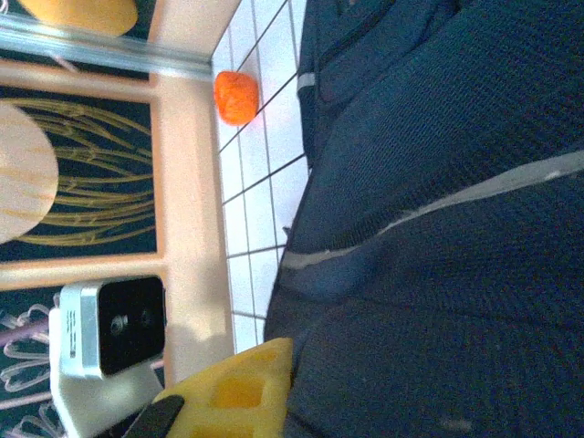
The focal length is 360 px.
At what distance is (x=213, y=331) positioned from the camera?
0.718 metres

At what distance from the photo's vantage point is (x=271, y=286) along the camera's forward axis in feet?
1.683

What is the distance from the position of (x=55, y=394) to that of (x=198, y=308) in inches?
22.73

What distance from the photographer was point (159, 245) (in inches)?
27.44

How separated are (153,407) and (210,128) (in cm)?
77.2

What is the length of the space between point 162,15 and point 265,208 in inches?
16.39

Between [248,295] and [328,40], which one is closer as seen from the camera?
[328,40]

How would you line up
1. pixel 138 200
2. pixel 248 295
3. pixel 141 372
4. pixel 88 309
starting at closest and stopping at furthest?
pixel 88 309 < pixel 141 372 < pixel 248 295 < pixel 138 200

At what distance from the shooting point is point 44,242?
0.609 meters

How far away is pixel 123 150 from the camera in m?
0.693

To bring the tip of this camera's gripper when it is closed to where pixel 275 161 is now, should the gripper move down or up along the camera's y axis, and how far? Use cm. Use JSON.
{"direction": "up", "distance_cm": 11.7}

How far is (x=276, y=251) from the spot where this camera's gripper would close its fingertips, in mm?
403

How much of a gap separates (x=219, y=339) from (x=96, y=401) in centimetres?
59.2

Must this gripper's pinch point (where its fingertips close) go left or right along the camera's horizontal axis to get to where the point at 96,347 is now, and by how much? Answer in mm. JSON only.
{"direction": "left", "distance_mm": 83}

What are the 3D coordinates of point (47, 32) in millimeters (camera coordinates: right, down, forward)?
(-432, -337, 632)

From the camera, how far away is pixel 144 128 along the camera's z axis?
71.8 centimetres

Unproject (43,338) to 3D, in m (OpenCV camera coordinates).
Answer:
(-0.409, 0.191, 0.588)

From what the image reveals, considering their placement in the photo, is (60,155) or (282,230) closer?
(282,230)

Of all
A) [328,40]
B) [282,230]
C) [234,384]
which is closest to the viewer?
[234,384]

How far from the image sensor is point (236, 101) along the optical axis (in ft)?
1.659

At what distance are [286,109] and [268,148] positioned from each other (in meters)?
0.067

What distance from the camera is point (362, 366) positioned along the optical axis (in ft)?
0.238

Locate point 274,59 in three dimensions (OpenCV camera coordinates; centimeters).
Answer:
(-2.4, -21.9, 48.1)

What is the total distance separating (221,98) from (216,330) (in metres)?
0.449

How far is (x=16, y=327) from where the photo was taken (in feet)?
1.883

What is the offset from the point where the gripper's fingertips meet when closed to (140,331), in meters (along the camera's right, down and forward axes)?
(-0.074, 0.018, 0.079)
